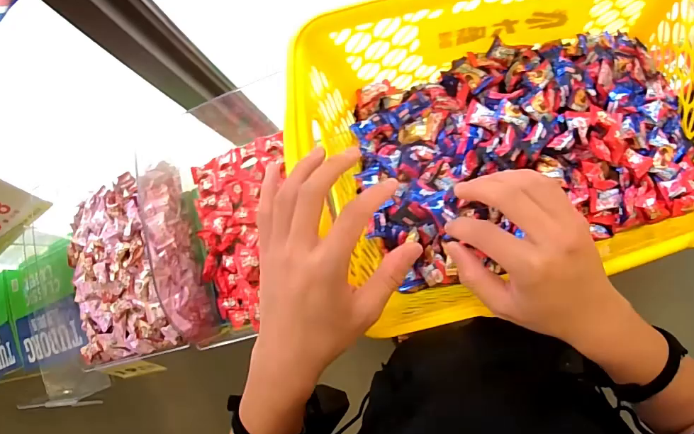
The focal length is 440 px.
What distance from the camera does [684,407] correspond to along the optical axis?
0.277 meters

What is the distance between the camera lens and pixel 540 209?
0.260 meters

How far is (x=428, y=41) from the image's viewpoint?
447 mm

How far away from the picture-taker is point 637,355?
27.3 centimetres

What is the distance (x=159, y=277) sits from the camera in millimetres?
574

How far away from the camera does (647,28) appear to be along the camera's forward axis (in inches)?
16.50

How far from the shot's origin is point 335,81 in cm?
46.7

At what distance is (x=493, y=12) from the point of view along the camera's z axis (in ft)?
1.331

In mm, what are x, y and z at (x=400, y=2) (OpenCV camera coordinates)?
(43, -205, 380)

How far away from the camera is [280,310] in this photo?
0.972 feet

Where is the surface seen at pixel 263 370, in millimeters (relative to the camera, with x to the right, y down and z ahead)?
(-67, 113, 308)
